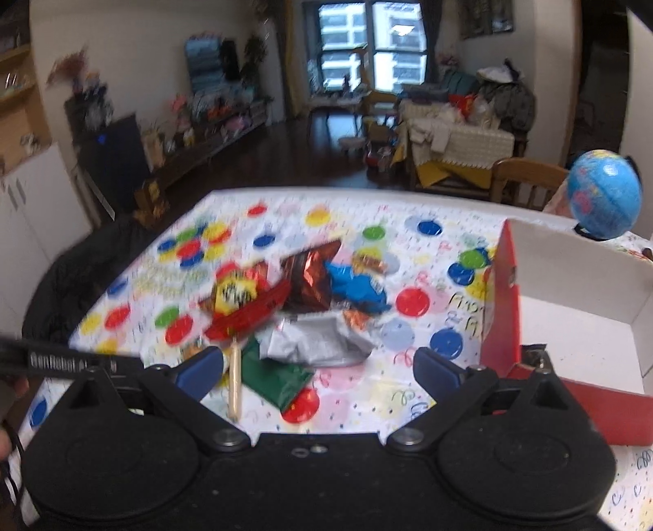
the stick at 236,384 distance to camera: 11.0 in.
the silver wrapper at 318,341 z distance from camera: 11.6 in.
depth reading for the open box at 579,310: 12.1 in.
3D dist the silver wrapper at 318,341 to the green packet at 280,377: 2.1 in.
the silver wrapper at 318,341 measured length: 4.1 in.
